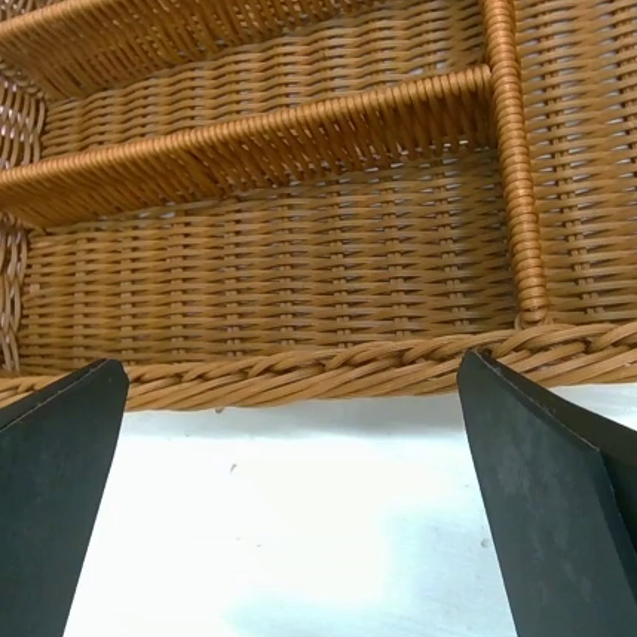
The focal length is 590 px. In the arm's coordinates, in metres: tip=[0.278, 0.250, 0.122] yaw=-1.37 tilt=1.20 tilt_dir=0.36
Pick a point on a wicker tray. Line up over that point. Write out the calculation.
Wicker tray: pixel (566, 214)
Where the gripper would land: (345, 389)
Offset right in the image ≈ 0.075 m
Offset up in the image ≈ 0.069 m
Image right, in the arm's axes = (cos(yaw), sin(yaw)) = (cos(-1.37), sin(-1.37)) = (0.199, -0.980)
Image up, in the arm's axes = (-sin(yaw), cos(yaw)) = (0.980, 0.199)
Move = offset right × image right + offset up × image up = 0.075 × (0.199, -0.980) + 0.069 × (0.980, 0.199) = (0.083, -0.060) m
New position = tip + move = (0.278, 0.250) + (0.083, -0.060) = (0.361, 0.190) m
Length of the move = √(0.083² + (-0.060)²) = 0.102 m
Lined up before the move (within 0.02 m)? 0.102 ≥ 0.02, so no
